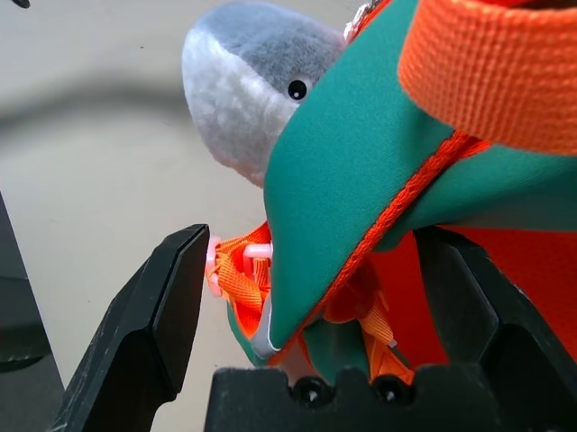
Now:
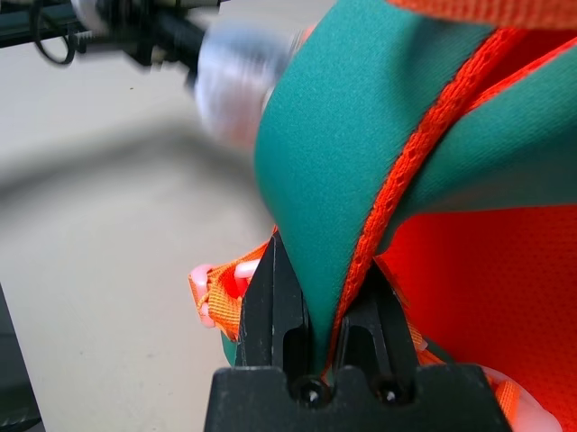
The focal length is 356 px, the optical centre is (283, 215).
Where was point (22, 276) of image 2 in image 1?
[32, 229]
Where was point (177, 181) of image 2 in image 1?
[182, 147]
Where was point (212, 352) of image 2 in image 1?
[209, 312]
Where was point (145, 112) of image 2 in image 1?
[153, 73]
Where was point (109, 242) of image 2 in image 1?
[115, 203]
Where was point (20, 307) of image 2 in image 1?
[31, 258]
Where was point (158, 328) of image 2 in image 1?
hidden
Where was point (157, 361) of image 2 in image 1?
hidden
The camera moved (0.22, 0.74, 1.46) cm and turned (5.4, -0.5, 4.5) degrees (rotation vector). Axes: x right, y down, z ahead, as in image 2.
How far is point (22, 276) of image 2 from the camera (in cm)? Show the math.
In image 1: (32, 229)
Lens distortion: small
With the camera's turn undone = (32, 229) rotated by (-5.4, 0.5, -4.5) degrees = (37, 282)
Parallax in x = 37 - 22 = 15 px
Pixels from centre = 37 - 283 = -246 px
Depth = (focal length × move right - pixels from centre × move ahead) / parallax = (356 × 0.22 - (-246) × 1.46) / 15 = (78.32 - (-359.16)) / 15 = 437.48 / 15 = 29.2 cm
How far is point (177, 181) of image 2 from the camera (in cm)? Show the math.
In image 1: (182, 147)
Lens distortion: small
With the camera's turn undone = (182, 147) rotated by (-5.4, 0.5, -4.5) degrees = (183, 189)
Parallax in y = 189 - 181 = 8 px, too small to triangulate
Estimated depth ≈ 38.1 cm
